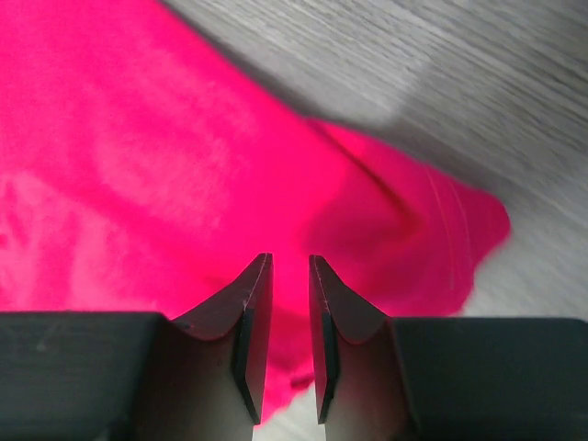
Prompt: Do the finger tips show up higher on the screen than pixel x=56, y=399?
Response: Yes.

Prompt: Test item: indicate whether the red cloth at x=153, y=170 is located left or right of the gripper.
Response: Left, I think.

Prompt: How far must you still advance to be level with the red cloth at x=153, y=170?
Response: About 6.0 cm along the axis.

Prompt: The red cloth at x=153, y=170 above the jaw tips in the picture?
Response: Yes.

